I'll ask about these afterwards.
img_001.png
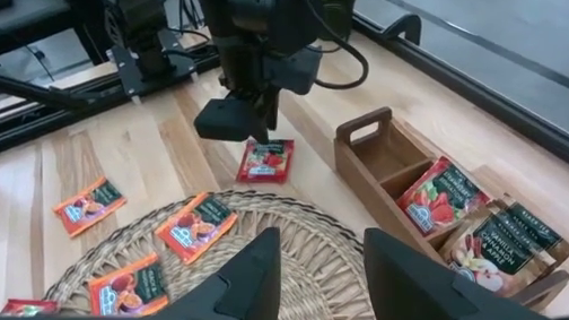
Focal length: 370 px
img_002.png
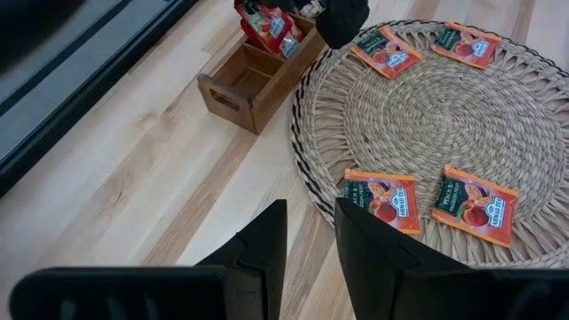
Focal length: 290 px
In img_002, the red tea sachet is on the right.
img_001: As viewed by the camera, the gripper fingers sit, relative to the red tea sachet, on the right.
